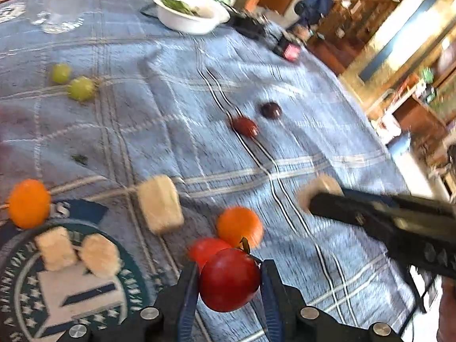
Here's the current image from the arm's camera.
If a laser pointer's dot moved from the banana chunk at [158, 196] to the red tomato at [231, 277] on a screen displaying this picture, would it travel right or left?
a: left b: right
b: right
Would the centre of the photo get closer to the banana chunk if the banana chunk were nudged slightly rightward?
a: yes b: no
a: yes
